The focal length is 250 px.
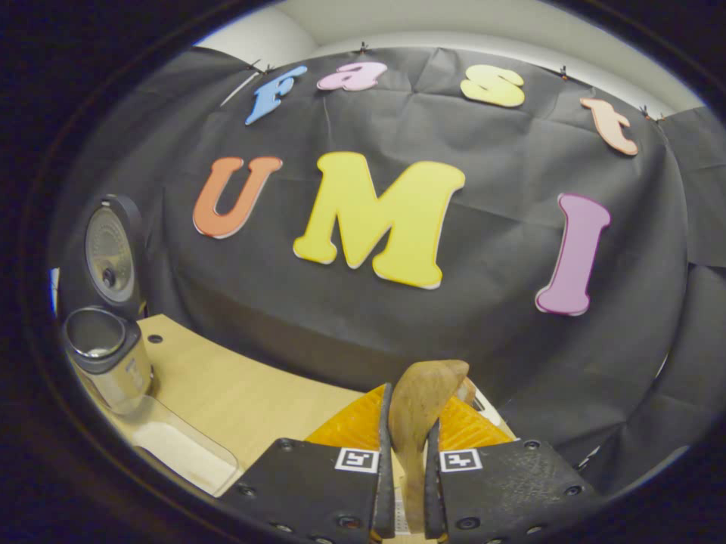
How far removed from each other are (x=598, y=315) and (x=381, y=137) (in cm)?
69.9

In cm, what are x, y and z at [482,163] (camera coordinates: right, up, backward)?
(24.4, 27.7, -45.2)

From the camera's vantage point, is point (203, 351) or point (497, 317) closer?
point (497, 317)

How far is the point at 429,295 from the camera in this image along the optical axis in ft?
1.563

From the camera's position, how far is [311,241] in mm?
562

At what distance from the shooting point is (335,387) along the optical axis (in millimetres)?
581

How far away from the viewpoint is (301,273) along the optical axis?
564 millimetres

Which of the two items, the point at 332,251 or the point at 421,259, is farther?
the point at 332,251

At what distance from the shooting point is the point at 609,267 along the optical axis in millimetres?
345

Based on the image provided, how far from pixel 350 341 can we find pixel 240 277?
13.73 inches

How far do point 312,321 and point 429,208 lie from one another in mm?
375

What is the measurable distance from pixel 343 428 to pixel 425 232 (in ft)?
1.488

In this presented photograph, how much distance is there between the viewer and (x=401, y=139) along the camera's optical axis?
1.681ft

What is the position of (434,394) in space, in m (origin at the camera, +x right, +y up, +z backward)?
(0.027, -0.055, -0.086)

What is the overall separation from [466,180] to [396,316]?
1.163 feet

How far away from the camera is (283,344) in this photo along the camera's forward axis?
1.908ft

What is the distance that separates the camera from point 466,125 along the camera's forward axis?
46.8 centimetres

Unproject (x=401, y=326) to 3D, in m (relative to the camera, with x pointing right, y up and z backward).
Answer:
(0.077, -0.126, -0.495)

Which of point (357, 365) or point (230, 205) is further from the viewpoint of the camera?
point (230, 205)

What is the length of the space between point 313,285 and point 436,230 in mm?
297

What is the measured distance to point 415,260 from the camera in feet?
1.593
